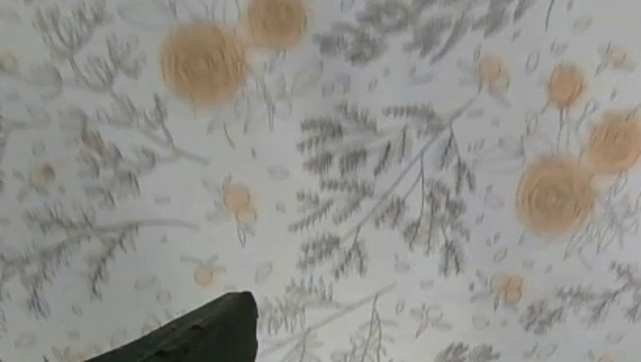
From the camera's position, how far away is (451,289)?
0.33m

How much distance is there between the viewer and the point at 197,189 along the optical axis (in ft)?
1.13

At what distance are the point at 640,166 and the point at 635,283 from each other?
2.39 inches

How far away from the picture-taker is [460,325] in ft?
1.10

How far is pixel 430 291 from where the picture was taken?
13.18 inches

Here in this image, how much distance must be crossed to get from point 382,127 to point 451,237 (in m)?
0.07

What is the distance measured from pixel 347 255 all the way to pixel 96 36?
0.512 feet

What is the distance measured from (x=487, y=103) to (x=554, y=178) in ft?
0.17

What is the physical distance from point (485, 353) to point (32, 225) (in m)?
0.23

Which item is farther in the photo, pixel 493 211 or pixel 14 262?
pixel 14 262

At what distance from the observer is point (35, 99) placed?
1.153ft

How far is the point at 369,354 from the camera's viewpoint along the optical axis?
1.121 ft

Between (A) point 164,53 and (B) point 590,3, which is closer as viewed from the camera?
(B) point 590,3

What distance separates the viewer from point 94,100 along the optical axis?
0.35 m

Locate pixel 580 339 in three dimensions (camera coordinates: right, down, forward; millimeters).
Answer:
(134, 82, 327)

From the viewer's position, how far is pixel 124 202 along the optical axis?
35.1 centimetres

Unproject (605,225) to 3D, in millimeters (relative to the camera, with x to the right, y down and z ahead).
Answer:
(144, 22, 320)

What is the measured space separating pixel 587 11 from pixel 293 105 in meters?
0.15

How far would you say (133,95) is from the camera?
345 millimetres

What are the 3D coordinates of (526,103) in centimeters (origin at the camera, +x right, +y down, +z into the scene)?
(10.1, -3.8, 32.1)
